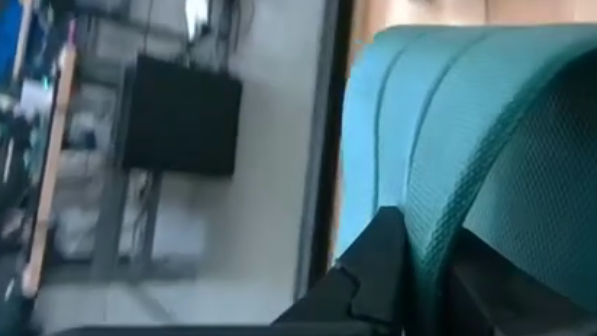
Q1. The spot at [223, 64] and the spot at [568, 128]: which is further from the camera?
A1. the spot at [223, 64]

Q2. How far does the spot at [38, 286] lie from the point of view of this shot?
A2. ~251 cm

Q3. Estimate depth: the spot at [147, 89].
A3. ~232 cm

